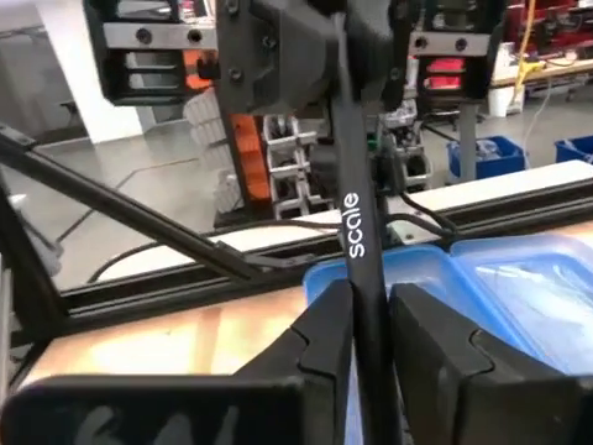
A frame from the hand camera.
Question: Before grasping, in my camera's picture, do I need to go up or down to point straight at the black pen at (x=352, y=229)?
Answer: up

